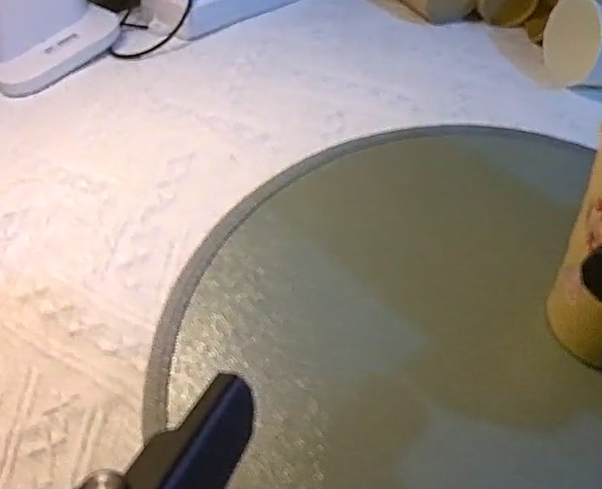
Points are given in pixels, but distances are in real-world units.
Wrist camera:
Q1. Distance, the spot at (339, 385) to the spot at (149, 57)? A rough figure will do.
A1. approx. 27 centimetres

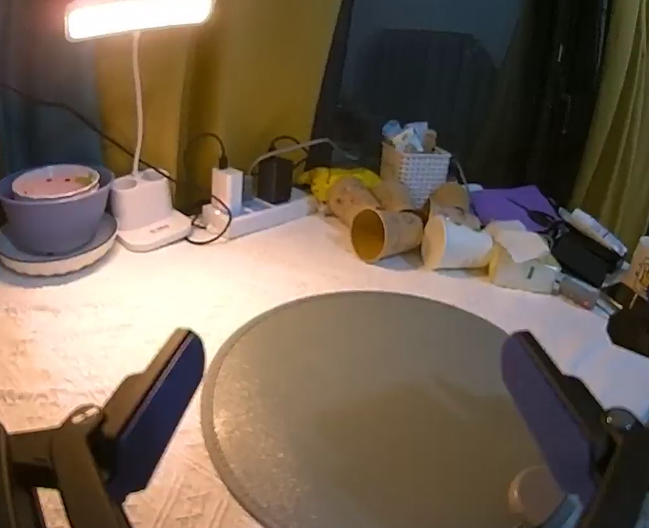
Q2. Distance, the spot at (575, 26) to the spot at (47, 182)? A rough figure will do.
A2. approx. 139 centimetres

